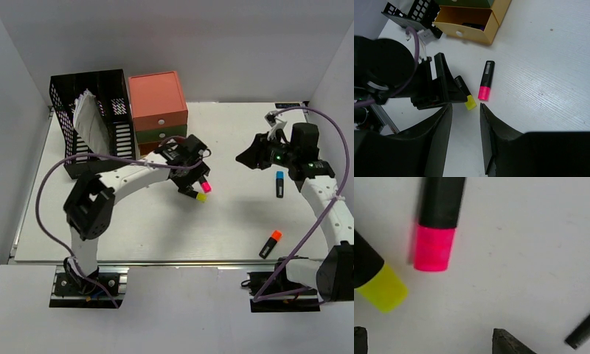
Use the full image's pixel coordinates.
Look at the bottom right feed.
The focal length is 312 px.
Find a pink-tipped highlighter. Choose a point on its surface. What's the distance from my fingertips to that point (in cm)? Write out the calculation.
Where the fingertips would meet: at (427, 335), depth ≈ 14.9 cm
Pink-tipped highlighter: at (443, 194), depth ≈ 18.8 cm
Forward = object depth - fingertip depth = 18.8 - 14.9 = 3.9 cm
Right of the fingertips ≈ 0.8 cm
Down from the fingertips ≈ -8.0 cm
Total distance = sqrt(forward^2 + right^2 + down^2) = sqrt(3.9^2 + 0.8^2 + (-8.0)^2) = 8.9 cm
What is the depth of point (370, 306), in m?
0.23
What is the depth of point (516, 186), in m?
0.23
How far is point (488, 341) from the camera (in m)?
0.32
